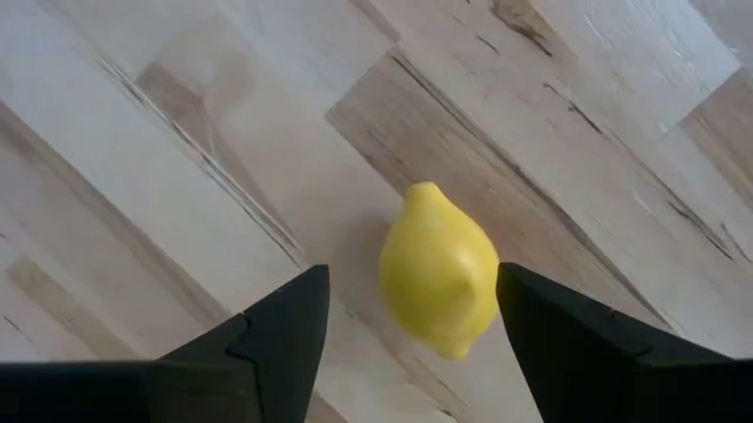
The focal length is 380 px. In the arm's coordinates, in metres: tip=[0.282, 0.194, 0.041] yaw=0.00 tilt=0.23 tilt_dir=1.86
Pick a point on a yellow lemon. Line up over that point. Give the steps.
Yellow lemon: pixel (440, 260)
Going straight down, the gripper lands at: (419, 260)
Gap right in the image: about 0.007 m
Gap up in the image: about 0.001 m
Image right, in the arm's axes = (cos(yaw), sin(yaw)) = (cos(0.00), sin(0.00)) = (1.000, 0.000)
Image up, in the arm's axes = (-sin(yaw), cos(yaw)) = (0.000, 1.000)
Move = gap right * image right + gap up * image up = 0.007 * (1.000, 0.000) + 0.001 * (0.000, 1.000) = (0.007, 0.001) m
Target = tip + move = (0.282, 0.194) + (0.007, 0.001) = (0.289, 0.195) m
Distance to move = sqrt(0.007^2 + 0.001^2) = 0.007 m
Already lined up (within 0.02 m)? 0.007 < 0.02, so yes
